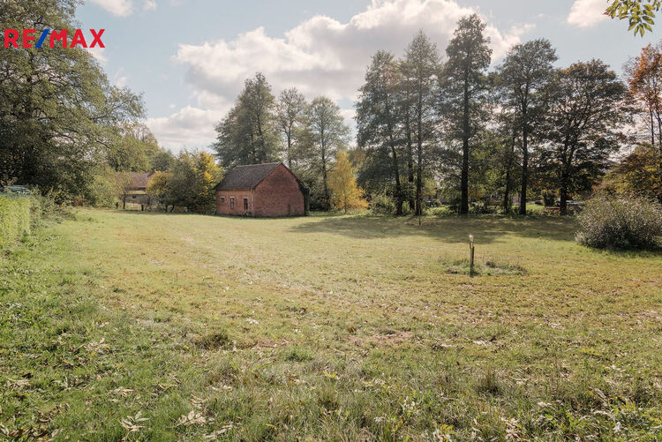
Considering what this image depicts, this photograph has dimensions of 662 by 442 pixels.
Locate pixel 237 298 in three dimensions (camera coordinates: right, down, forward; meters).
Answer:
(-2.10, 1.75, 6.75)

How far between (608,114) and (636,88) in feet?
11.6

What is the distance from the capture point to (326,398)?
3.21 meters

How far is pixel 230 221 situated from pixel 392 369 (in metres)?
25.2

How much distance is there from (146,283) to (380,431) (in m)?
6.57

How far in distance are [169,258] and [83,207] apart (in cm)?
2950

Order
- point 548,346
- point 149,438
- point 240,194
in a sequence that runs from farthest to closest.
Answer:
point 240,194 → point 548,346 → point 149,438

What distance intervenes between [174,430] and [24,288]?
519 cm

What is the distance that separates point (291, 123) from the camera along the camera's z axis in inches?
1927

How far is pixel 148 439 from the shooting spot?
268 centimetres

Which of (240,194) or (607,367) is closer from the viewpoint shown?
(607,367)

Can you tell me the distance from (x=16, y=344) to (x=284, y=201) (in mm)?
32005

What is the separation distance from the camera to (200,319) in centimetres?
546

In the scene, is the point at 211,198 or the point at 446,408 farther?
the point at 211,198

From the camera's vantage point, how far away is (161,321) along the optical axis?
529 centimetres

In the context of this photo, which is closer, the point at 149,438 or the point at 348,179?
the point at 149,438

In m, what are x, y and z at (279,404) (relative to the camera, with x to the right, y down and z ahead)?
(-0.53, 1.90, 3.10)

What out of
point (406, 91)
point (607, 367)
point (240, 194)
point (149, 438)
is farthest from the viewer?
point (240, 194)

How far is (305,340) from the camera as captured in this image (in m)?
4.98

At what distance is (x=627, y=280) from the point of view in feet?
28.1

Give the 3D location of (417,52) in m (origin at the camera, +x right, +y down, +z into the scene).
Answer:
(8.33, -16.15, 28.66)

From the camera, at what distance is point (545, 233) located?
58.9ft

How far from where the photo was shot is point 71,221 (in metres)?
15.4
